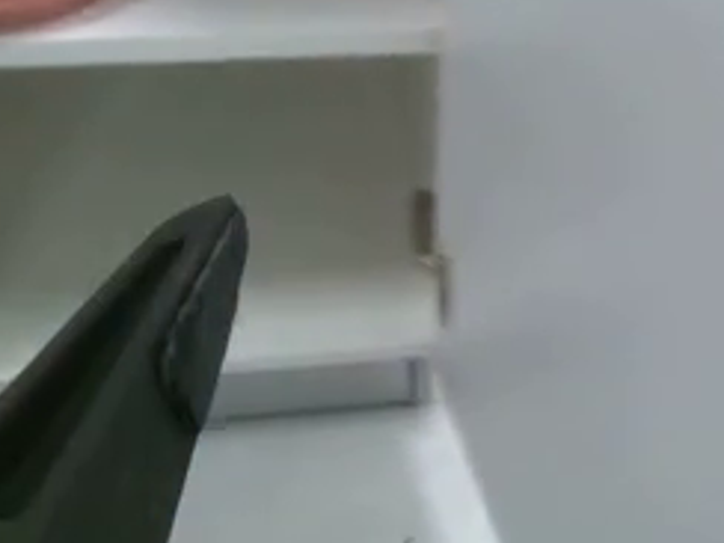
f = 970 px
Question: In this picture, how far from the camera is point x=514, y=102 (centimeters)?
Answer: Roughly 47 cm.

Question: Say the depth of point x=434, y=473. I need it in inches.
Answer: Roughly 32 in.

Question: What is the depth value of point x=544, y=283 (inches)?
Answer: Roughly 19 in.

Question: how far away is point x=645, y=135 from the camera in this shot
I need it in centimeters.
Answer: Roughly 33 cm.

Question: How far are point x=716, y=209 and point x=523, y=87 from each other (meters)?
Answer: Roughly 0.17 m.

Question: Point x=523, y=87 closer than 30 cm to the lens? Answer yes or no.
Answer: No.

